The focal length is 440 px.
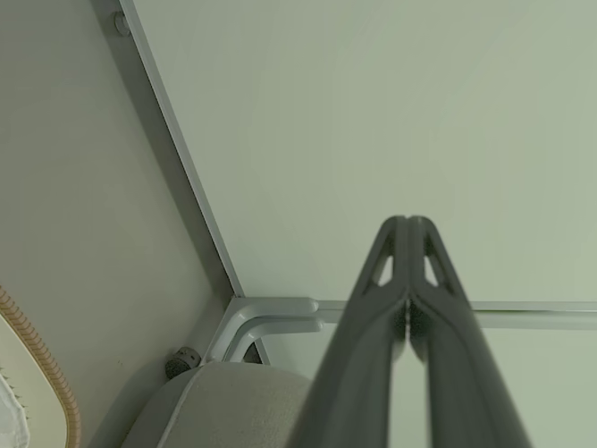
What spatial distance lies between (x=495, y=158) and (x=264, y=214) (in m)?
0.425

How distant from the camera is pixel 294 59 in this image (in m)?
0.637

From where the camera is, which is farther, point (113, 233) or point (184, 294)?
point (184, 294)

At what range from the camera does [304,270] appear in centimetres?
90.5

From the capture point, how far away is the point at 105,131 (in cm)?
72.8

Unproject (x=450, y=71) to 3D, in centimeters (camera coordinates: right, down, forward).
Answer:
(21.4, -21.8, 58.1)

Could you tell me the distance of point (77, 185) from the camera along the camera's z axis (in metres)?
0.685

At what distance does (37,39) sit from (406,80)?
48.3cm

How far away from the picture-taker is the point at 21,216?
0.604 metres

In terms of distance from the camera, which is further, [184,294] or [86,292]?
[184,294]

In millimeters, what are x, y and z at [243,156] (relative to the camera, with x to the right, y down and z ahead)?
(-88, -114, 769)

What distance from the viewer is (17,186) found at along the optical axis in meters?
0.598

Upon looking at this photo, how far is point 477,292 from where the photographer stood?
82.8 centimetres

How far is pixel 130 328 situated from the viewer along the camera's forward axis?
78.9 cm

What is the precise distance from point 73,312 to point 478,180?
2.067 ft

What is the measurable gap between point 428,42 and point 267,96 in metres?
0.256

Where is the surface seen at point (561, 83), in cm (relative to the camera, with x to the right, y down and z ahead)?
(36.5, -19.8, 54.2)

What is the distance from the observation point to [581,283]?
0.748m

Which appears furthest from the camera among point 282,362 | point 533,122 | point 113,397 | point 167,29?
point 282,362

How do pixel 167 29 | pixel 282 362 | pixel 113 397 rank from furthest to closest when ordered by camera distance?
pixel 282 362, pixel 113 397, pixel 167 29

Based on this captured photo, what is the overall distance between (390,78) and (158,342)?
0.618m

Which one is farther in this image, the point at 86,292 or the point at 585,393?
the point at 585,393

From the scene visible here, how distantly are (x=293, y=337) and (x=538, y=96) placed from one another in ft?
2.459
